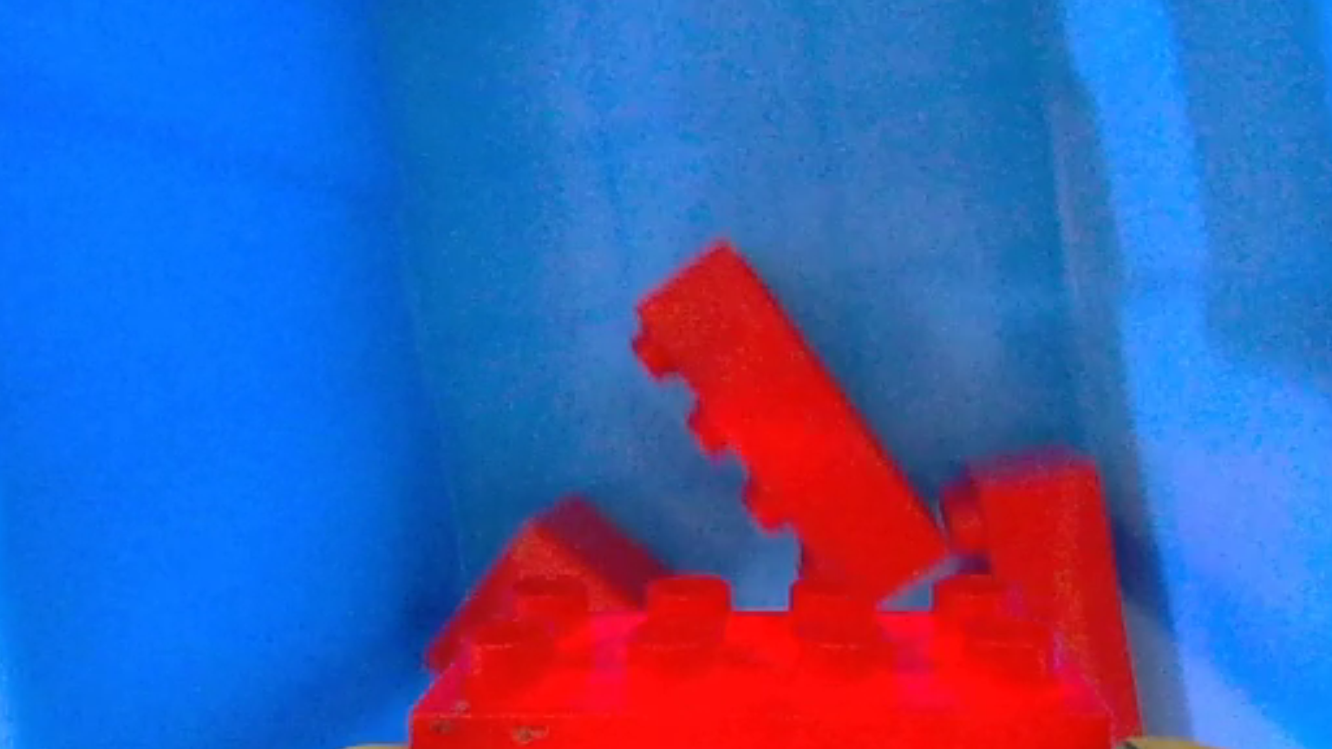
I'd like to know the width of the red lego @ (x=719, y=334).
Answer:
about 2.1 centimetres
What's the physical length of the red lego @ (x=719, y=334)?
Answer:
about 6.6 centimetres
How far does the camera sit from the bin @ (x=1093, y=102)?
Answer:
about 17.9 centimetres
